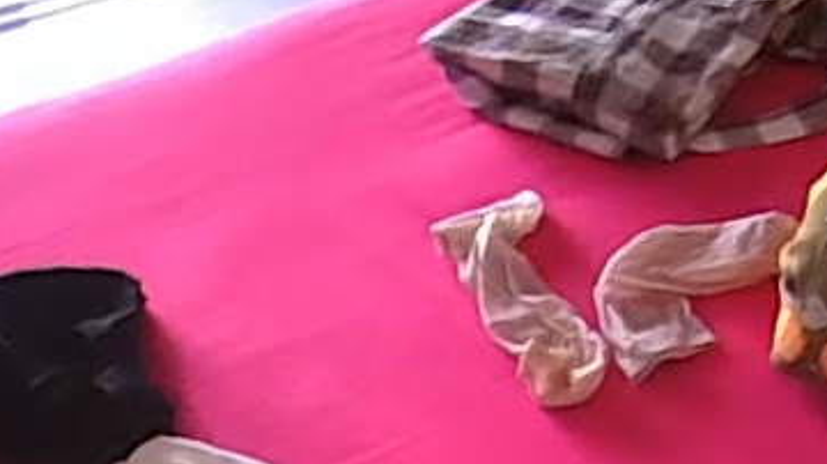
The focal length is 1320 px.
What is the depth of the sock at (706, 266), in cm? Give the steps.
Endpoints: (596, 320), (795, 226)
Actual size ≈ 13.0 cm
Apparent size = √((795 − 596)² + (320 − 226)²) = 220 px
Depth = focal length × actual size ÷ apparent size = 1320 × 13.0 ÷ 220 = 78.0 cm
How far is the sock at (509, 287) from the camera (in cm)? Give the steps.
Endpoints: (483, 206), (569, 408)
Actual size ≈ 13.0 cm
Apparent size = √((569 − 483)² + (408 − 206)²) = 220 px
Depth = focal length × actual size ÷ apparent size = 1320 × 13.0 ÷ 220 = 78.0 cm
